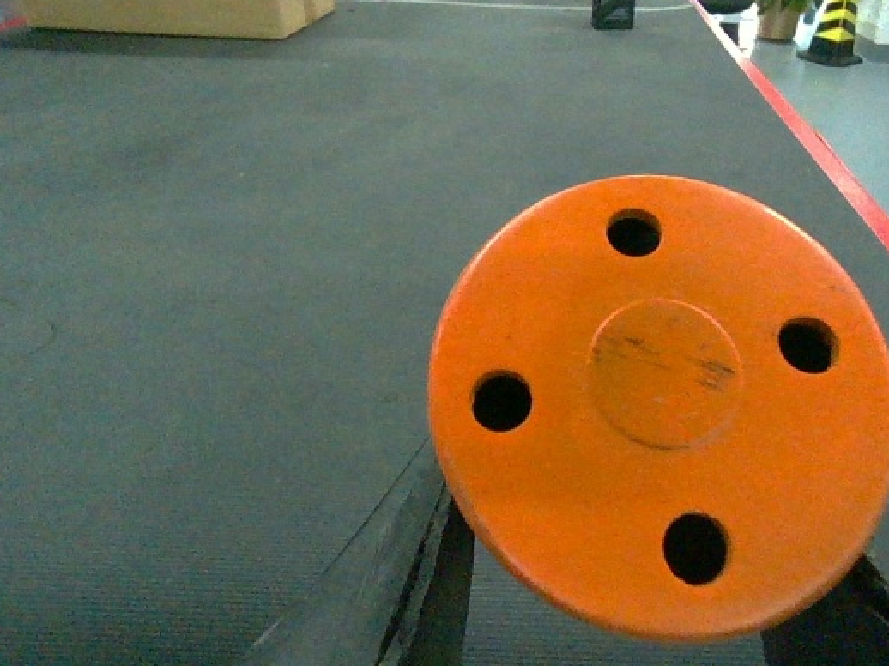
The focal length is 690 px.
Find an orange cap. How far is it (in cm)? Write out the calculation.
Pixel: (661, 400)
Opposite edges: (449, 299), (879, 514)
Span in the image = sqrt((879 - 449)^2 + (514 - 299)^2) = 481 px
True span: about 4.6 cm
Depth = focal length * true span / span in the image = 690 * 4.6 / 481 = 6.6 cm
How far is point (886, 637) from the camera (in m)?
0.064
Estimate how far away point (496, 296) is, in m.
0.069
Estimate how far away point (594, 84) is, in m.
1.003
